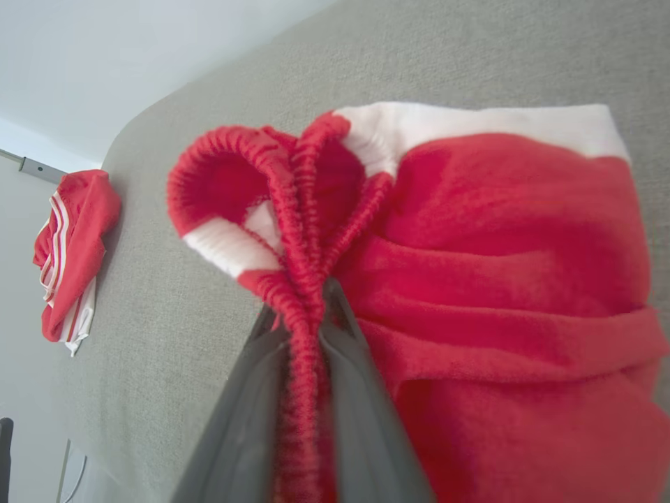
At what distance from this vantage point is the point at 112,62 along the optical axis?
0.626 m

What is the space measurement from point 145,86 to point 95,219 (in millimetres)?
413

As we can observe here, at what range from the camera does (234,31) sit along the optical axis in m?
0.530

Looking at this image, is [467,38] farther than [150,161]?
No

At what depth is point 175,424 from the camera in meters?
0.256

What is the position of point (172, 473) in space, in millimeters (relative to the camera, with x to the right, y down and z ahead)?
(-128, 174, 248)

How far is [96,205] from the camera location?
1.310 feet

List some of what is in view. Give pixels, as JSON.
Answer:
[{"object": "stretchy red waistband", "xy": [296, 231]}]

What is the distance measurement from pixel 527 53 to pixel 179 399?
32.0 cm

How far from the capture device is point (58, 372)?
434mm

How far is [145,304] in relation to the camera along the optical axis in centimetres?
31.9

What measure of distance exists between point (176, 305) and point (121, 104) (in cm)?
67.4

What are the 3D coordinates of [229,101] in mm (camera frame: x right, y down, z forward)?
(-105, -150, 349)

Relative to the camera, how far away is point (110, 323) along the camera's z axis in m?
0.358

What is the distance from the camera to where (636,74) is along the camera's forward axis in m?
0.150

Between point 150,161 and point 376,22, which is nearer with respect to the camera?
point 376,22

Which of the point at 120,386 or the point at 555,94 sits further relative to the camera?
the point at 120,386

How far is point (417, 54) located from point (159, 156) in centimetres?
32.0
